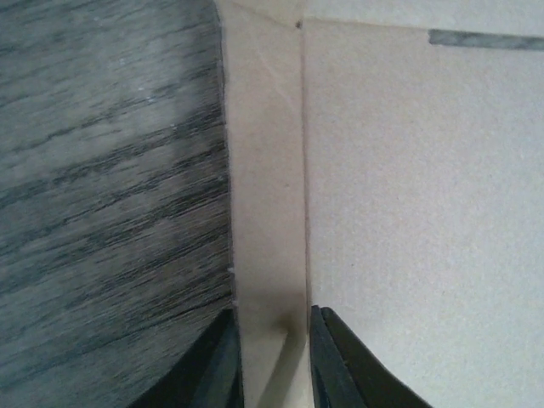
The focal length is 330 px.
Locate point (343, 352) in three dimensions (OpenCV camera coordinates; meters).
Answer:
(0.013, 0.029, 0.065)

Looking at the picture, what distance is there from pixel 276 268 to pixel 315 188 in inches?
1.01

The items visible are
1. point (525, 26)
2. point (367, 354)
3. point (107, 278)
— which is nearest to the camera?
point (367, 354)

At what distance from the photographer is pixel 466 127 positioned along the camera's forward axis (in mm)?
106

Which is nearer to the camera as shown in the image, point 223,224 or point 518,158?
point 223,224

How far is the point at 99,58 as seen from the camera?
80 mm

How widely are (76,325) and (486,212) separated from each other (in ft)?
0.426

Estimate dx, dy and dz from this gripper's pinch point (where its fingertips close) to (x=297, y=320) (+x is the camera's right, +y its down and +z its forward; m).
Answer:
(0.006, 0.000, 0.006)

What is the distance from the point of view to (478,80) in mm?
105

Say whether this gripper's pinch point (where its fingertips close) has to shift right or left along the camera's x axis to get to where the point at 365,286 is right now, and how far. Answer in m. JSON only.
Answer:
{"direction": "right", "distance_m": 0.027}

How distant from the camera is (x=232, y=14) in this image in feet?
0.281

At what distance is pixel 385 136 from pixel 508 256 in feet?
0.214

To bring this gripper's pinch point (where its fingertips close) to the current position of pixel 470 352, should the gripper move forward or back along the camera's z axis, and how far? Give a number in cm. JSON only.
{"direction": "forward", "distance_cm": 2.2}

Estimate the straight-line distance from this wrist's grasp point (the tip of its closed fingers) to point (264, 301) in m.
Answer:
0.008

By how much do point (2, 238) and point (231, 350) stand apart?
6.2 cm

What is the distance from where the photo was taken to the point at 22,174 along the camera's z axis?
0.079 metres

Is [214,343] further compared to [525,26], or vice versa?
[525,26]

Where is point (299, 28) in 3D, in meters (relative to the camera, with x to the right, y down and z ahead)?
(0.007, -0.048, 0.090)

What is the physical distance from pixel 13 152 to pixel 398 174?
4.05 inches

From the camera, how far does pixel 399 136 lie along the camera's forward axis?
3.96 inches

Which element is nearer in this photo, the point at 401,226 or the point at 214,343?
the point at 214,343

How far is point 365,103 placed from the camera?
97mm

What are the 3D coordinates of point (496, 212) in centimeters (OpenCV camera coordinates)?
(7.6, 0.2, 11.3)

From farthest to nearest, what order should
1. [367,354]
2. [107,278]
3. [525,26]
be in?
[525,26], [107,278], [367,354]

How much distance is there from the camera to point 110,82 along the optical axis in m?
0.081

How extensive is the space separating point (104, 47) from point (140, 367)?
8.5cm

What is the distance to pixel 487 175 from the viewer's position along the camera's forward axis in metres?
0.110
